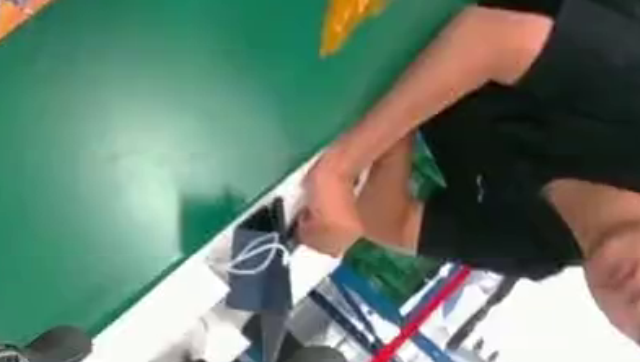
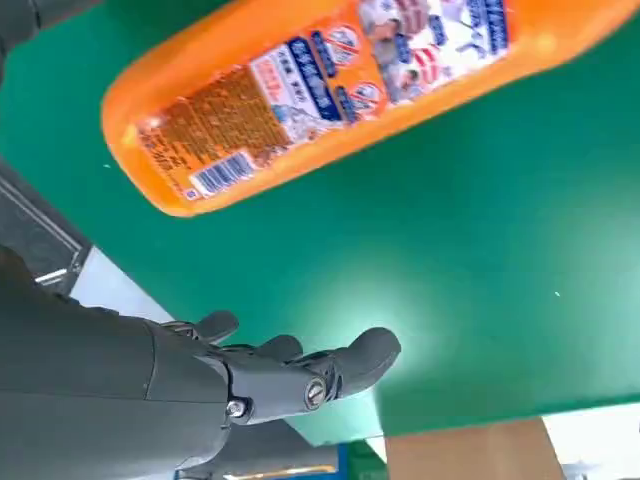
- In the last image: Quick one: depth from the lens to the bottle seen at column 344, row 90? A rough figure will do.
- 19 centimetres or so.
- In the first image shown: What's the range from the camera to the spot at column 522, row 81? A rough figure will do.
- Estimated at 101 centimetres.
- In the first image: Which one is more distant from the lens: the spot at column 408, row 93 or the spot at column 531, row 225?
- The spot at column 531, row 225 is more distant.
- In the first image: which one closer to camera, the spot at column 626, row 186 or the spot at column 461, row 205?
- The spot at column 626, row 186 is closer.
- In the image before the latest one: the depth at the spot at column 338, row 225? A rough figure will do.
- Somewhere near 102 centimetres.
